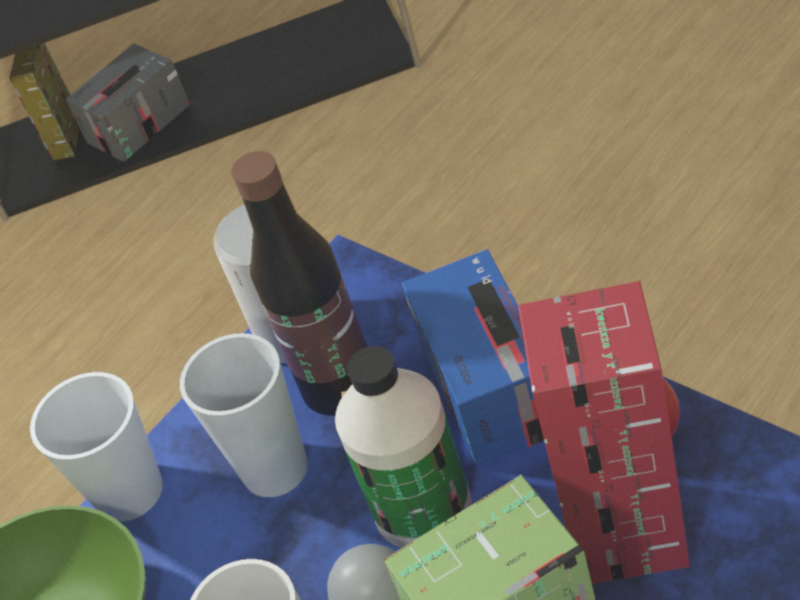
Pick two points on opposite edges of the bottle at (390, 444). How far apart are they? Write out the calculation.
True size ≈ 6.7 cm
Edge pixels: (350, 460), (447, 422)
Size in the image = √((447 - 350)² + (460 - 422)²) = 104 px
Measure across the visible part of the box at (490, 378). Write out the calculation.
True size ≈ 14.6 cm
Edge pixels: (445, 265), (519, 450)
Size in the image = √((519 - 445)² + (450 - 265)²) = 199 px
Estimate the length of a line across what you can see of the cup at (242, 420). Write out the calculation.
True size ≈ 6.2 cm
Edge pixels: (214, 441), (287, 389)
Size in the image = √((287 - 214)² + (441 - 389)²) = 90 px
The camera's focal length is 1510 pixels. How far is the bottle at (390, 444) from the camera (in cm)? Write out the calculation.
Distance from the camera = focal length × true size / size in the image = 1510 × 6.7 / 104 = 97.3 cm
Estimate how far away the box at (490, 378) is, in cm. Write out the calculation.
Distance from the camera = focal length × true size / size in the image = 1510 × 14.6 / 199 = 110.8 cm
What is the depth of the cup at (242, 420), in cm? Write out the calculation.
Distance from the camera = focal length × true size / size in the image = 1510 × 6.2 / 90 = 104.0 cm
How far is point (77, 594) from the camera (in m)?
1.072
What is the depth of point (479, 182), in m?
2.140
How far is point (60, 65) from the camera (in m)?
2.545
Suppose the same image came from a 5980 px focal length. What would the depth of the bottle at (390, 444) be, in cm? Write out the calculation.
Distance from the camera = focal length × true size / size in the image = 5980 × 6.7 / 104 = 385.2 cm
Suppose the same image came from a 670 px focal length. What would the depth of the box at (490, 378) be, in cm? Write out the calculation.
Distance from the camera = focal length × true size / size in the image = 670 × 14.6 / 199 = 49.2 cm
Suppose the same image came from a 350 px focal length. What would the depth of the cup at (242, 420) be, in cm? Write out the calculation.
Distance from the camera = focal length × true size / size in the image = 350 × 6.2 / 90 = 24.1 cm
